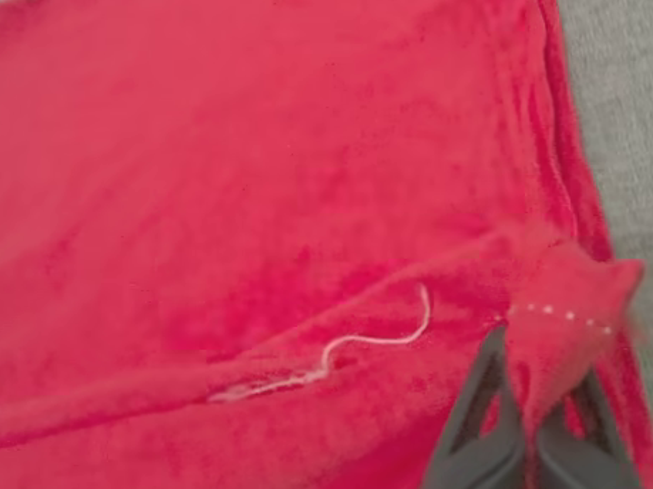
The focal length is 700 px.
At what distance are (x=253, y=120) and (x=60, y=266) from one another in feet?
0.238

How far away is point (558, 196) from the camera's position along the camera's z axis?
6.57 inches

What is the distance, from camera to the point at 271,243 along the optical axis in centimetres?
20.0

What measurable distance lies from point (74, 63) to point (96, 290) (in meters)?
0.113

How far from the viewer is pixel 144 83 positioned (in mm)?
270

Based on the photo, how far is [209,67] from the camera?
10.02 inches

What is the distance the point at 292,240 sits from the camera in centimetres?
19.7

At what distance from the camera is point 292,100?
8.90 inches

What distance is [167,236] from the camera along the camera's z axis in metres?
0.223

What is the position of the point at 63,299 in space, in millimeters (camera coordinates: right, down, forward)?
(-74, 16, 231)

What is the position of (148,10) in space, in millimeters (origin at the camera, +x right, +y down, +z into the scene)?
(-63, -86, 291)

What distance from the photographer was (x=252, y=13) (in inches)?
10.09

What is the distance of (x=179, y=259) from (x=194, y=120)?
5.4 cm

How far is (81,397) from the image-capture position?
199 mm

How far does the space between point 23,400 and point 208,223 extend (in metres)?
0.067

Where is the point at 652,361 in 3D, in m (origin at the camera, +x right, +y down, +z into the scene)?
(0.072, 0.026, 0.145)
